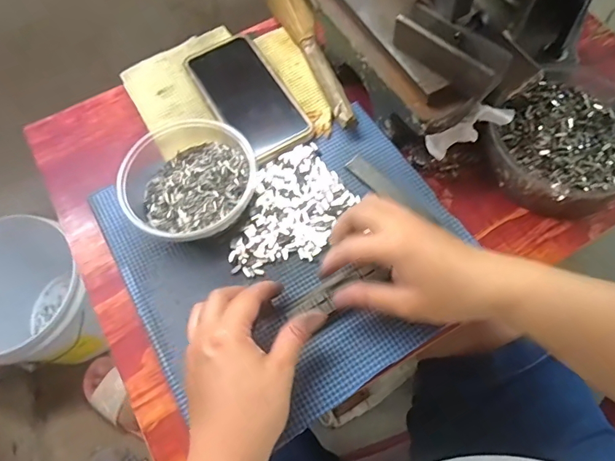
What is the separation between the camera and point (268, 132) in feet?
1.417

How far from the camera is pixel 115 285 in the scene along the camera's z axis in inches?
15.73

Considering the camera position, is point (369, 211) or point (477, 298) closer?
point (477, 298)

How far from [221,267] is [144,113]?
19.9 centimetres

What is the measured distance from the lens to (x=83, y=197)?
43.4 centimetres

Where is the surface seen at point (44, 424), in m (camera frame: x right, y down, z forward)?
(-0.577, 0.426, 0.977)

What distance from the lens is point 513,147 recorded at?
39.4 cm

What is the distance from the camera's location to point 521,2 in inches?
15.07

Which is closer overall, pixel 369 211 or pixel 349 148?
pixel 369 211

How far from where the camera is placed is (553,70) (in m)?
0.437

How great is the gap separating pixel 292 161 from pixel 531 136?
0.216 metres

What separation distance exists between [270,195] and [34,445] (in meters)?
0.908

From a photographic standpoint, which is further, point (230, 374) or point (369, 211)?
point (369, 211)

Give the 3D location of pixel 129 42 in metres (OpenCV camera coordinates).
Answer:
(-0.260, -0.274, 0.654)

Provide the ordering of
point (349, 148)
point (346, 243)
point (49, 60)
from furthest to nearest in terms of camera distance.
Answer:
point (49, 60) → point (349, 148) → point (346, 243)

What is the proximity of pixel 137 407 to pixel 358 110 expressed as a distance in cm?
33.1

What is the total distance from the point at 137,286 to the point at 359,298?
0.633 ft

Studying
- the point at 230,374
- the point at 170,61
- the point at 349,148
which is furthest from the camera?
the point at 170,61

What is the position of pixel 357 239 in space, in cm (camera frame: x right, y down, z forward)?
(3.7, 0.7, 32.3)

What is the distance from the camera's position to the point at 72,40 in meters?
0.638

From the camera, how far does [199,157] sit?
40.5 centimetres

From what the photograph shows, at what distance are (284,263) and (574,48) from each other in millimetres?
368

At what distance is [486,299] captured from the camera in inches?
12.01
